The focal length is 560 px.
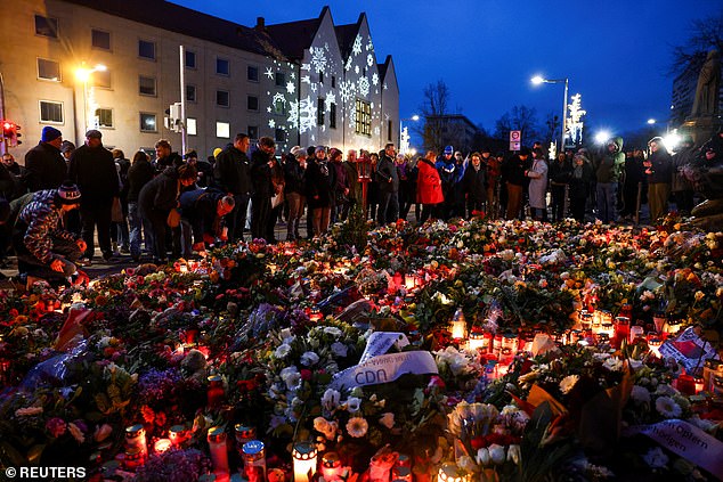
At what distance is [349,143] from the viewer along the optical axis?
45.5 m

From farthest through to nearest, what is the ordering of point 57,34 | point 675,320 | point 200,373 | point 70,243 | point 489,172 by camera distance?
point 57,34 > point 489,172 > point 70,243 > point 675,320 > point 200,373

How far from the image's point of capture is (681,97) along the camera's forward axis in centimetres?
4456

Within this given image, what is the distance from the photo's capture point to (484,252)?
783 cm

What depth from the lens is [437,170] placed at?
1405 cm

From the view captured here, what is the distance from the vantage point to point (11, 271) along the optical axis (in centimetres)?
797

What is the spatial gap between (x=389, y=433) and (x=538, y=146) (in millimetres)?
12092

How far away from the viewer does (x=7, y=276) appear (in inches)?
299

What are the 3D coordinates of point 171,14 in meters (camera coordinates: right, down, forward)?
(-11.88, -14.20, 35.25)

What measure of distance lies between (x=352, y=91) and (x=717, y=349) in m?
44.0

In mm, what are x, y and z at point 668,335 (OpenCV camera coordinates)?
(2344, 722, 4297)

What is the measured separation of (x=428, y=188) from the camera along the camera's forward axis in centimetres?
1302

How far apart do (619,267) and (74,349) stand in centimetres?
545

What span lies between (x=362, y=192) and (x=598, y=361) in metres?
10.6

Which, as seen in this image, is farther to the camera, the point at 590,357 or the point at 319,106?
the point at 319,106

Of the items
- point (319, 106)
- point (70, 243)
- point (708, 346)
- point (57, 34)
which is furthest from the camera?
point (319, 106)

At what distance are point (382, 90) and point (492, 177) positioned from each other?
37890 mm

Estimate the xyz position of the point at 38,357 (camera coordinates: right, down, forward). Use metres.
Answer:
(-1.97, 0.71, 3.43)

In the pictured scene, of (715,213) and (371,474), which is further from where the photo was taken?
(715,213)

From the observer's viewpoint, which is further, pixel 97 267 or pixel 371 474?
pixel 97 267

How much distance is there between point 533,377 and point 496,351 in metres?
1.53

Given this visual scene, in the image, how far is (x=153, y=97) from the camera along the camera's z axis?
3256 cm

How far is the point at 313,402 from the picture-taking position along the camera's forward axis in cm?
257
